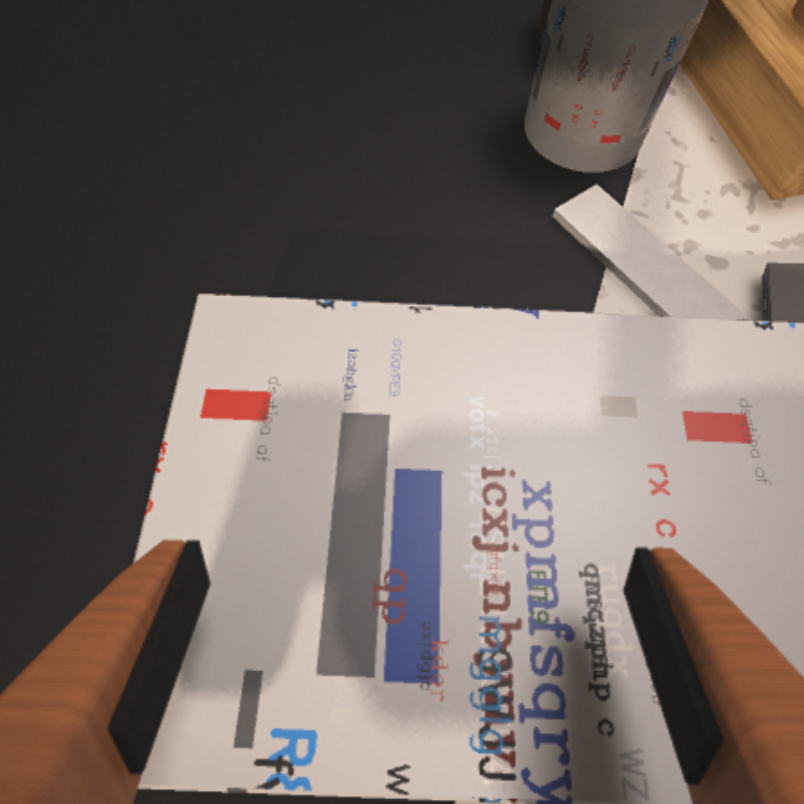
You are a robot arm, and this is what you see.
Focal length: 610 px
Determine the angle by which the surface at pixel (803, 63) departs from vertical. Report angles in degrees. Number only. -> 90
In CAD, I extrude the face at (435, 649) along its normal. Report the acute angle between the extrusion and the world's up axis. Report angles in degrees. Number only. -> 0
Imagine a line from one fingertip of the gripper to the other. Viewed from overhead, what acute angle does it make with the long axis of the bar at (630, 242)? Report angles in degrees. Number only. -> 52
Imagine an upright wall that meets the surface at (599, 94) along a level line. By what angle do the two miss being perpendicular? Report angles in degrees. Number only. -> 90
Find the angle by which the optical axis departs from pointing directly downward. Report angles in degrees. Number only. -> 24
